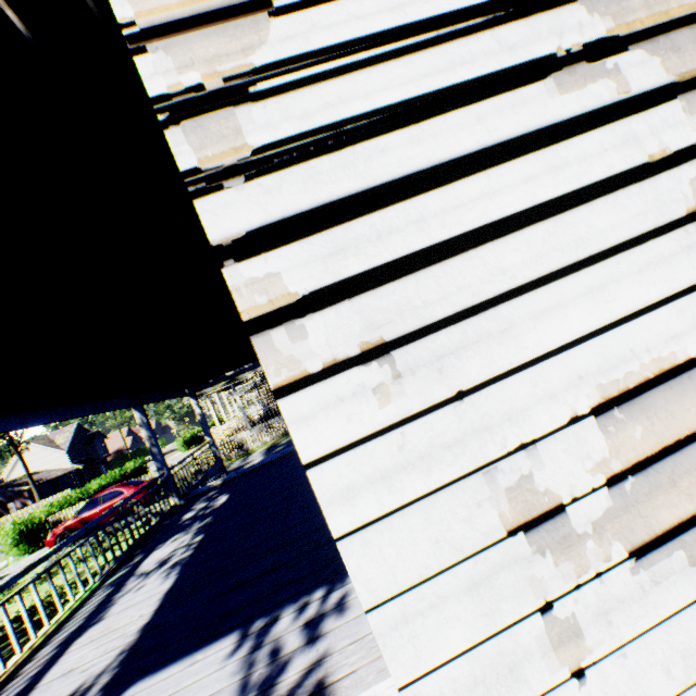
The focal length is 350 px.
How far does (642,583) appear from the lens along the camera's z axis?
113cm

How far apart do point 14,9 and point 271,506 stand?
23.2ft

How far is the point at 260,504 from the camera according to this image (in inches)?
284

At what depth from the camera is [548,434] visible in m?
1.13

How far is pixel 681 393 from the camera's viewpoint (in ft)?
3.93

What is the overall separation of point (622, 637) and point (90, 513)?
21411 millimetres

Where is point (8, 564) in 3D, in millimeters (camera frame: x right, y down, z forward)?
(-17242, 11008, 17656)

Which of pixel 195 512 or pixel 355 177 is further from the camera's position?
pixel 195 512

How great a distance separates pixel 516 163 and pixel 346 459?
44.6 inches

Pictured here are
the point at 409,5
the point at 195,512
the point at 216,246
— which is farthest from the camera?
the point at 195,512

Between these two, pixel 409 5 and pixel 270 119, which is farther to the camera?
pixel 409 5

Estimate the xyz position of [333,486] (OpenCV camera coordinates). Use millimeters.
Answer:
(-44, 415, 1042)

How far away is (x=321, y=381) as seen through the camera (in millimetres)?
1060

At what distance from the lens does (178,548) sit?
6.61 meters

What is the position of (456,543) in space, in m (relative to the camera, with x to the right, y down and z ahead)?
(0.33, 0.60, 1.07)

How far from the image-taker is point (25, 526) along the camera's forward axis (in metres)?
18.5

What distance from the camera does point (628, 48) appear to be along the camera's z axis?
127 cm

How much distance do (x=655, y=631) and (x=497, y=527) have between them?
63 cm

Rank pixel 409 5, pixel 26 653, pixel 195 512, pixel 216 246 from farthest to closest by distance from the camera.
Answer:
pixel 195 512 → pixel 26 653 → pixel 409 5 → pixel 216 246

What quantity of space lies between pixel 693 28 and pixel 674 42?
107 millimetres

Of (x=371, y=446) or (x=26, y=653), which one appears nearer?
(x=371, y=446)

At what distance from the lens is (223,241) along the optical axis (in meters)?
1.05

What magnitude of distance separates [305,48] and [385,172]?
0.48 m
